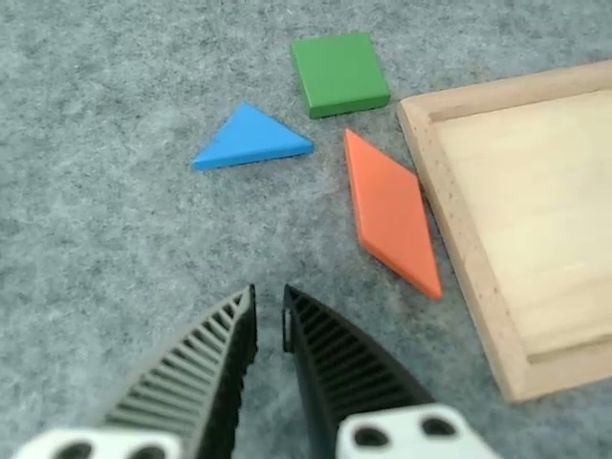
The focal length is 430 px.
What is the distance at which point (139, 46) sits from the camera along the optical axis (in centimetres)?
17.5

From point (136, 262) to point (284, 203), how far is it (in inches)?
2.20

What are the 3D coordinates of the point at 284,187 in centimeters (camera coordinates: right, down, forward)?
(-0.4, -1.4, 16.1)

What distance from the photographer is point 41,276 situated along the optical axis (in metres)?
0.147

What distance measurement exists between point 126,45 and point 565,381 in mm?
196

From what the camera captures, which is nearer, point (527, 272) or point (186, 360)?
point (186, 360)

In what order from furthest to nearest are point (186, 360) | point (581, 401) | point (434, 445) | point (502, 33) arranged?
point (502, 33) > point (581, 401) > point (186, 360) > point (434, 445)

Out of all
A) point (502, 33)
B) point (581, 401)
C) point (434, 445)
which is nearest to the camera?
point (434, 445)

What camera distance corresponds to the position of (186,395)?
0.085 meters

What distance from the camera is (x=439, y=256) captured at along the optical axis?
0.152 m

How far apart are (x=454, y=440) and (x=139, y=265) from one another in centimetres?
11.4

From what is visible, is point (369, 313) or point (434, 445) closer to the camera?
point (434, 445)

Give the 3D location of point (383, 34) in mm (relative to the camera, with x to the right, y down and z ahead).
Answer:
(37, -80, 185)

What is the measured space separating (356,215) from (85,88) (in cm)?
11.4

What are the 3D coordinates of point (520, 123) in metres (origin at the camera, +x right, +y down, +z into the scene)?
(0.090, -0.040, 0.175)

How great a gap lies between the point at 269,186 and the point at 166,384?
89 millimetres

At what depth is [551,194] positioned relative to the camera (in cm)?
16.0

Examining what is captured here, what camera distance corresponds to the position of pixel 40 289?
14.6 centimetres

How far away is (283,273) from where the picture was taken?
0.150 m

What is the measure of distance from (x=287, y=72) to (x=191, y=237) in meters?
0.078

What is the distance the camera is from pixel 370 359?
96mm

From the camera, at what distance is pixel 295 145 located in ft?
0.533
